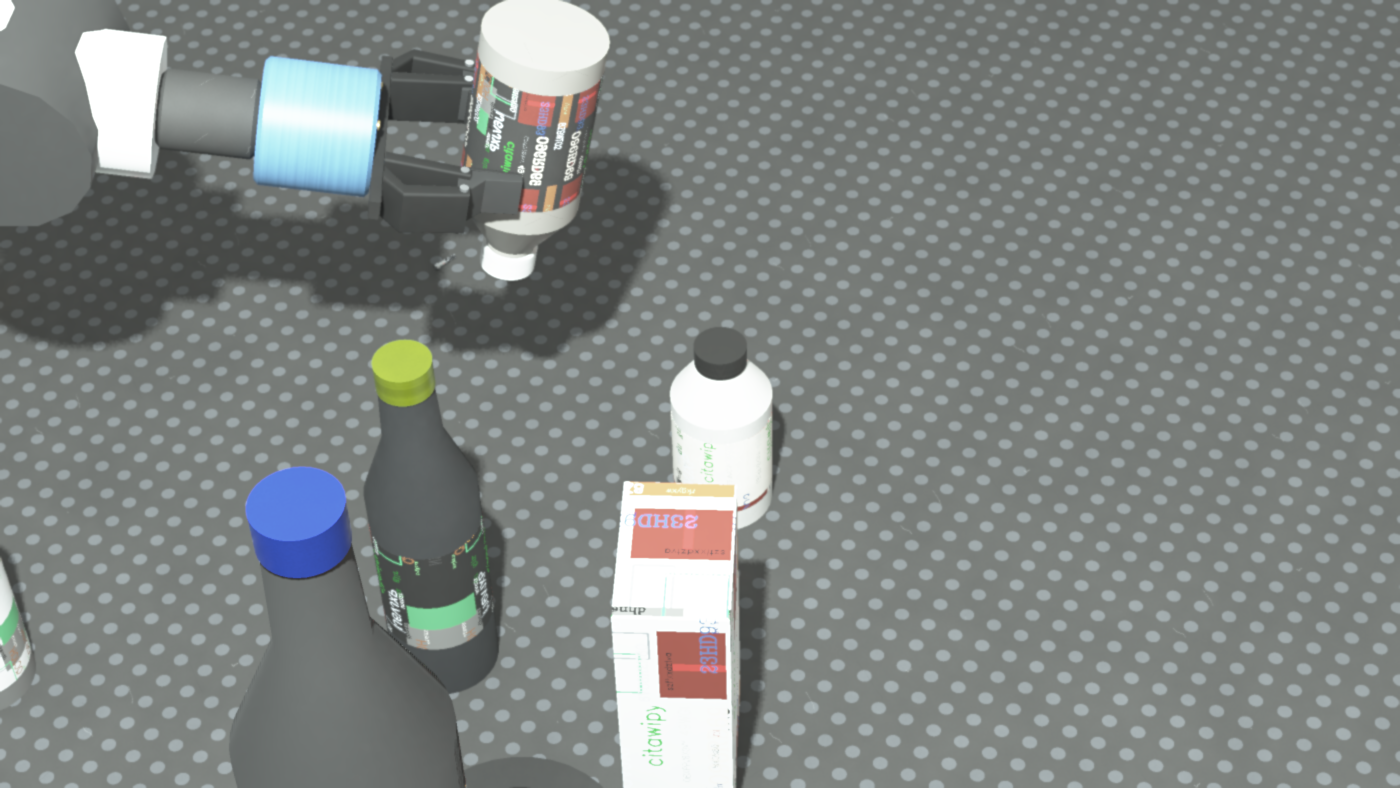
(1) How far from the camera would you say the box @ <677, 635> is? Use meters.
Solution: 1.19
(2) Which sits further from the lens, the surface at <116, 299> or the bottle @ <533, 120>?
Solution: surface at <116, 299>
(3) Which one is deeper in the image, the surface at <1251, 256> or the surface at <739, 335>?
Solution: surface at <1251, 256>
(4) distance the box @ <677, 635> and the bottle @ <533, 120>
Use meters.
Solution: 0.27
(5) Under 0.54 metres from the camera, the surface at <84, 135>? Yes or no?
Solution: No
